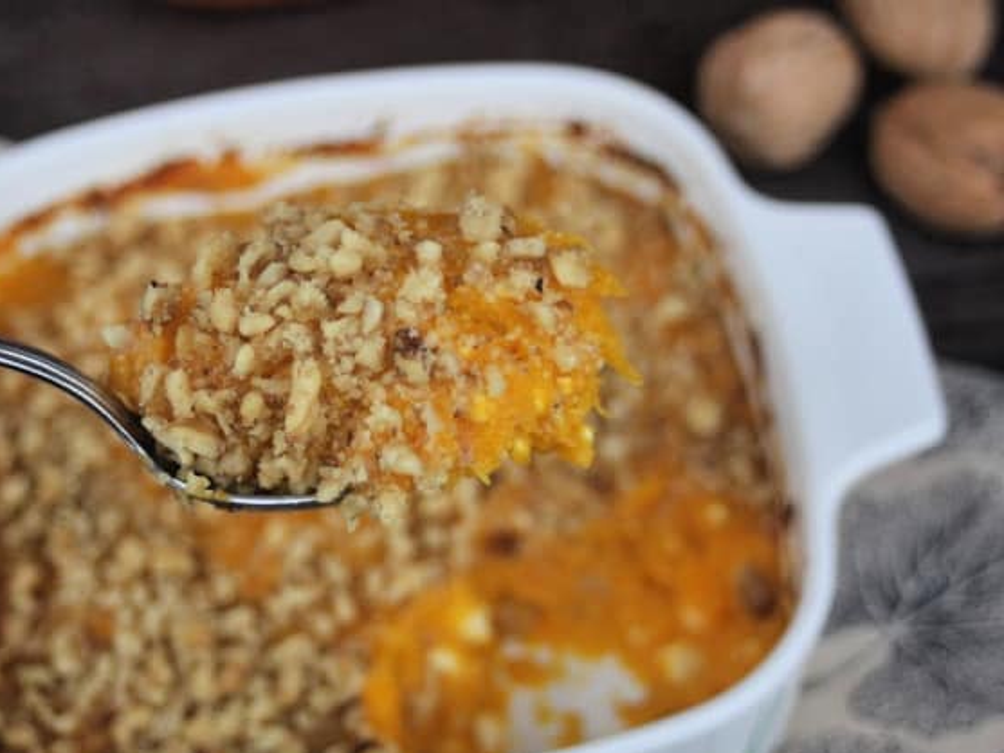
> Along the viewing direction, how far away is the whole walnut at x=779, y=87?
48.4 cm
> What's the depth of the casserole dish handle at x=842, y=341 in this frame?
43.2 cm
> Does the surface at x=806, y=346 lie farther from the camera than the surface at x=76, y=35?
no
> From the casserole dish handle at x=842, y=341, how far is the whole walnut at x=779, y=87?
7.7 cm
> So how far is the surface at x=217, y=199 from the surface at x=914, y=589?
16.8 cm
